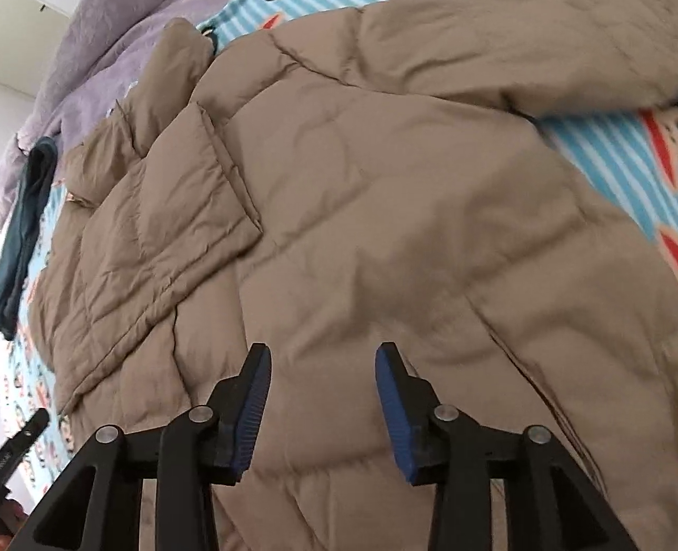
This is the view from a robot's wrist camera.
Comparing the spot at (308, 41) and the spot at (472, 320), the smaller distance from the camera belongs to the spot at (472, 320).
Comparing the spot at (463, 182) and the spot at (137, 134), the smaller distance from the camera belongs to the spot at (463, 182).
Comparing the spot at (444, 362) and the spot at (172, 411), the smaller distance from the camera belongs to the spot at (444, 362).
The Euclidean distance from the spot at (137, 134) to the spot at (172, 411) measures 23.5 centimeters.
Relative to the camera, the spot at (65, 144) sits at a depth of 41.0 centimeters.
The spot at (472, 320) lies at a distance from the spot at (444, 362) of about 2.1 centimeters.
